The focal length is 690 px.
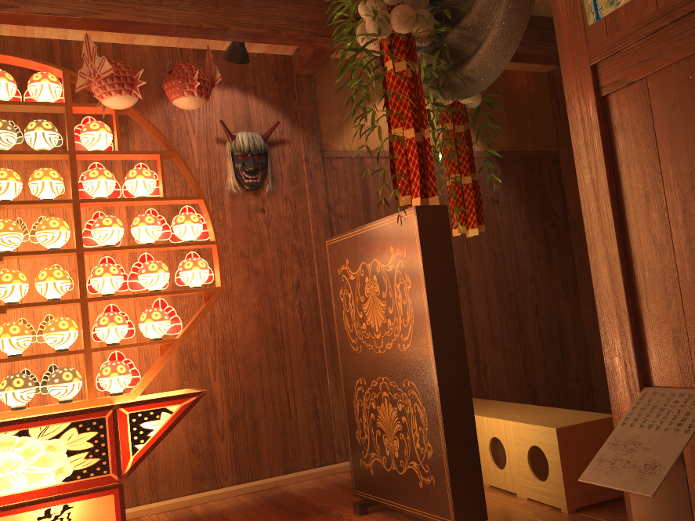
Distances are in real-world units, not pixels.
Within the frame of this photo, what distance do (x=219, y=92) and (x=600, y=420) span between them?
276 centimetres

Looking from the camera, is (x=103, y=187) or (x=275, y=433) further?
(x=275, y=433)

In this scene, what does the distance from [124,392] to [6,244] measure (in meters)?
1.05

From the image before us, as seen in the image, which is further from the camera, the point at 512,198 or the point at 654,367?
the point at 512,198

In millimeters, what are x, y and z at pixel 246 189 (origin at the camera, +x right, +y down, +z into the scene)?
(-587, -416, 4070)

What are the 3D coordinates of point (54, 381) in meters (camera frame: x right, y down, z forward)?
(-1.24, 0.51, 3.00)

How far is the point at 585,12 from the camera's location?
2.01 meters

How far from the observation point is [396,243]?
274 cm

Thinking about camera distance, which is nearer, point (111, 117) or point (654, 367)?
point (654, 367)

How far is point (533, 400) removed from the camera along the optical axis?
4697 millimetres

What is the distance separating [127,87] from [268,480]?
2181 mm

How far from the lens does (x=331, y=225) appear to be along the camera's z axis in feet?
14.0

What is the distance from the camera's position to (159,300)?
3317 millimetres

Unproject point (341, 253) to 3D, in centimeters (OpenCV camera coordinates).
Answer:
(-3, -3, 317)

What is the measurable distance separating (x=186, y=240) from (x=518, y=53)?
2.19 m

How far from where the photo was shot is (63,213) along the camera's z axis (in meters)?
3.69

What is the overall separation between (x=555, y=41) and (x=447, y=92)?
1632mm

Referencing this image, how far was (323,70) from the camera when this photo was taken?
4387 mm

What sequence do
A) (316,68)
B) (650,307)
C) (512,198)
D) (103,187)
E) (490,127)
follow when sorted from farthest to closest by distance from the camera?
(512,198) > (316,68) > (490,127) > (103,187) > (650,307)

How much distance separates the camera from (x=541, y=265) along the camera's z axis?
487 cm

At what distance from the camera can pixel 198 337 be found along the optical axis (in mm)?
3876

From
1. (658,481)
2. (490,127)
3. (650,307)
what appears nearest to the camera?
(658,481)

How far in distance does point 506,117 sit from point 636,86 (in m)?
3.10
